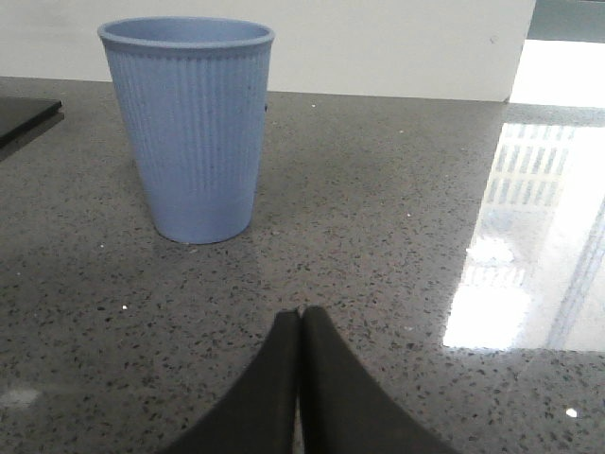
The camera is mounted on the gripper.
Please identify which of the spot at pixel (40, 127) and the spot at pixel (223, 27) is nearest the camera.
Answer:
The spot at pixel (223, 27).
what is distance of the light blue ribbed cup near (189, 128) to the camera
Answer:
0.214 meters.
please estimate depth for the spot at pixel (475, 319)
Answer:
0.215 meters.
